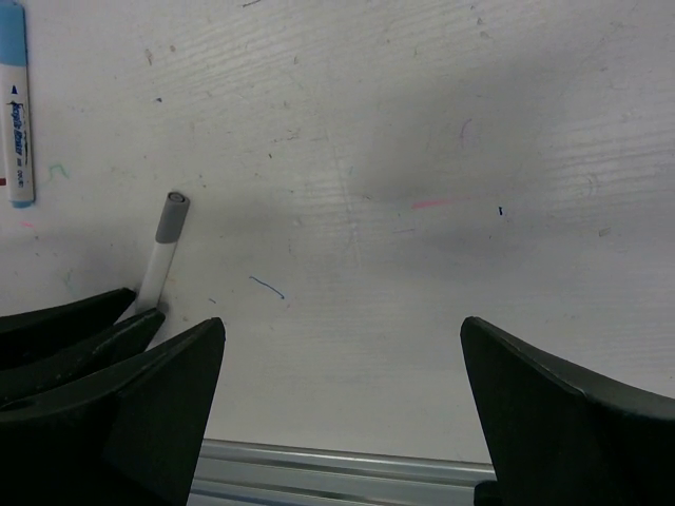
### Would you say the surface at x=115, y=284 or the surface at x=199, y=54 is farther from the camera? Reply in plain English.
Of the surface at x=115, y=284 and the surface at x=199, y=54, the one farther from the camera is the surface at x=115, y=284.

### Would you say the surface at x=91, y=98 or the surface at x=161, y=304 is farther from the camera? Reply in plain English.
Of the surface at x=91, y=98 and the surface at x=161, y=304, the one farther from the camera is the surface at x=161, y=304.

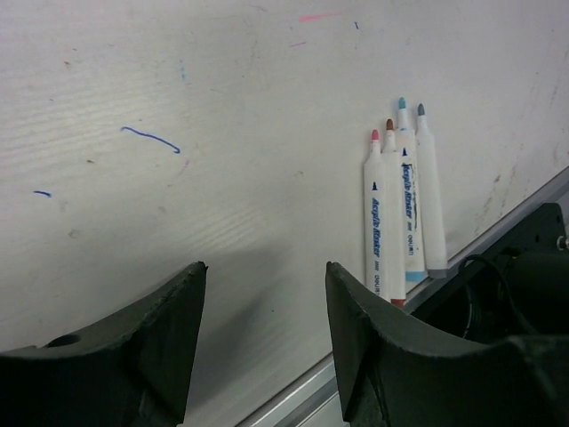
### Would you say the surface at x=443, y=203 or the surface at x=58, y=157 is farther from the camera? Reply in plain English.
Of the surface at x=443, y=203 and the surface at x=58, y=157, the one farther from the camera is the surface at x=443, y=203.

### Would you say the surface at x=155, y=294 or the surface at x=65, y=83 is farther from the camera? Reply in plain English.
Of the surface at x=155, y=294 and the surface at x=65, y=83, the one farther from the camera is the surface at x=65, y=83.

